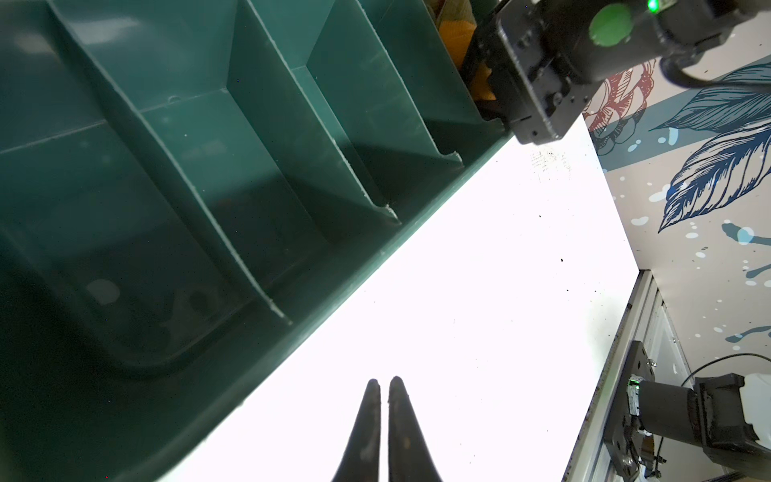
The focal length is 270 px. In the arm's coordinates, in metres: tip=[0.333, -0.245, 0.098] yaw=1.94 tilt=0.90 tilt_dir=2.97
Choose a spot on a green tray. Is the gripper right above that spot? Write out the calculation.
Green tray: at (234, 146)
Going straight down, the gripper lands at: (302, 361)
Gap right in the picture ≈ -0.052 m
Gap up in the picture ≈ 0.110 m
Picture right, in the arm's axes = (cos(yaw), sin(yaw)) = (cos(1.94), sin(1.94)) = (-0.361, 0.933)
Picture up, in the arm's axes = (-sin(yaw), cos(yaw)) = (-0.933, -0.361)
Move = gap right * picture right + gap up * picture up = -0.052 * (-0.361, 0.933) + 0.110 * (-0.933, -0.361) = (-0.084, -0.088) m
New position = tip + move = (0.333, -0.245) + (-0.084, -0.088) = (0.249, -0.333) m
Distance to move = sqrt((-0.084)^2 + (-0.088)^2) = 0.122 m
Lined up (within 0.02 m)? 0.122 >= 0.02, so no
